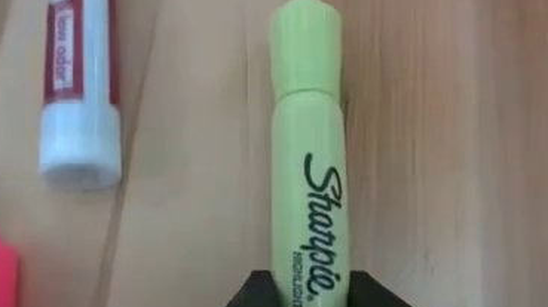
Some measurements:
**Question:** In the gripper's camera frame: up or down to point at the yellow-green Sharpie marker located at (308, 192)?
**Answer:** up

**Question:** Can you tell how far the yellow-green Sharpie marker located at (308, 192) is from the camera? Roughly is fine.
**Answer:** ~10cm

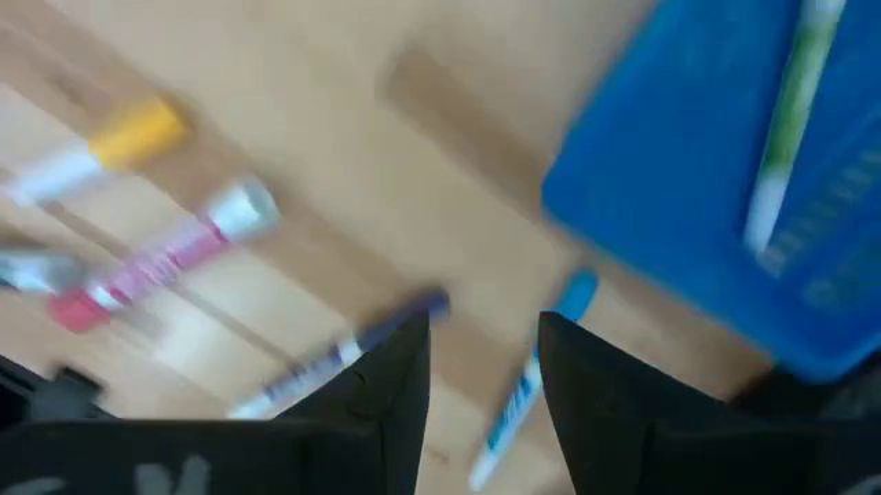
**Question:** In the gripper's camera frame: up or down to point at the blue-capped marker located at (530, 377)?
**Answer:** down

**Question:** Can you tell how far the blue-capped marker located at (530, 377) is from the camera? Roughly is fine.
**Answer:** ~22cm

